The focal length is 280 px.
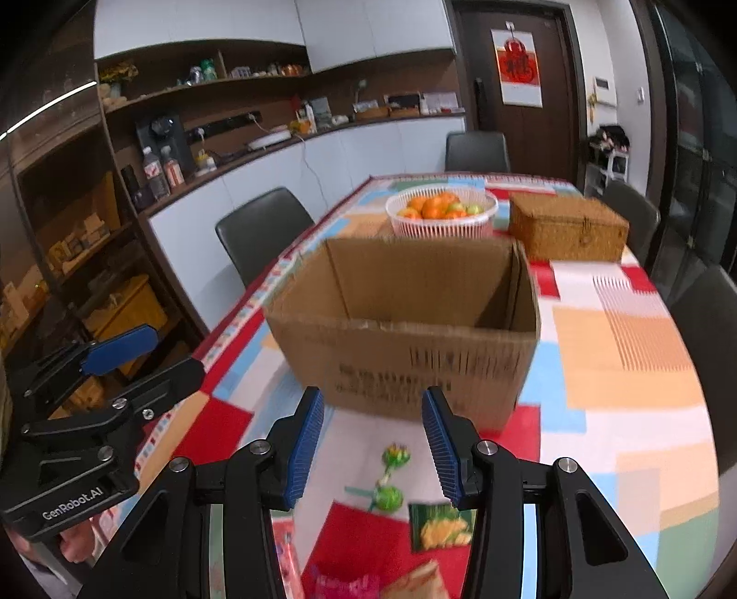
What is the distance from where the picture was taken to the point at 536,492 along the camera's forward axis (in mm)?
62

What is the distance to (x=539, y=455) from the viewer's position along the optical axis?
0.758 feet

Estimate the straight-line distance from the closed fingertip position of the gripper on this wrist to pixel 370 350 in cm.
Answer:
9.4

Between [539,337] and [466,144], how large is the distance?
164.0 centimetres

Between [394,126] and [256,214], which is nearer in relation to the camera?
[256,214]

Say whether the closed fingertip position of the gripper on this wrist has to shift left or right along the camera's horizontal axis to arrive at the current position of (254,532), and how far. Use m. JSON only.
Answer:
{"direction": "left", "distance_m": 0.028}

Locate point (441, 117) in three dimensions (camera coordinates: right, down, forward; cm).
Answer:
(45.1, -130.1, 147.4)

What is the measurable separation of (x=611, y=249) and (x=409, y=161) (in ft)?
5.424

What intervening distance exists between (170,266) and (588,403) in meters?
1.176

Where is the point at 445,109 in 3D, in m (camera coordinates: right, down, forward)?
(0.516, -1.469, 1.566)

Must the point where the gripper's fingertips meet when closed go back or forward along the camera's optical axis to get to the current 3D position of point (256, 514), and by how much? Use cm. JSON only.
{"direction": "back", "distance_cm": 7.8}

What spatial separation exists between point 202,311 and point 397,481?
1.040 m

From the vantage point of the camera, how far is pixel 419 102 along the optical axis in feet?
5.252

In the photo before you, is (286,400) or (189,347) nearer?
(286,400)

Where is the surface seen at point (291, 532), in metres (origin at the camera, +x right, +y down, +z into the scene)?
(-0.080, 0.213, 0.213)

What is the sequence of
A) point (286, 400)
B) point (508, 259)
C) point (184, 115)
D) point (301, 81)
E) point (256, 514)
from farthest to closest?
1. point (301, 81)
2. point (184, 115)
3. point (286, 400)
4. point (508, 259)
5. point (256, 514)

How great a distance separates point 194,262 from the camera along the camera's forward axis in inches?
36.24

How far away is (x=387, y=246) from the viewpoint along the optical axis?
317 mm

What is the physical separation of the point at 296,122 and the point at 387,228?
1.471m

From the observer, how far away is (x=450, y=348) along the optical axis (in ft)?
0.628

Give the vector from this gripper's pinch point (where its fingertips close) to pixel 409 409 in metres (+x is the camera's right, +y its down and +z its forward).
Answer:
(0.036, 0.056, 0.144)

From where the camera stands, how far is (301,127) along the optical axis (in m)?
1.502

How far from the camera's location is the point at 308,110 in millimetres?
1443

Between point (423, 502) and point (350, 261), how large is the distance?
0.928ft

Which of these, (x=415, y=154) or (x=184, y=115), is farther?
(x=415, y=154)

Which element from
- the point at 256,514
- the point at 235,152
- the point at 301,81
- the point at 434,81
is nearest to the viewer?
the point at 256,514

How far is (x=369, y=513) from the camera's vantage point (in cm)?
22.7
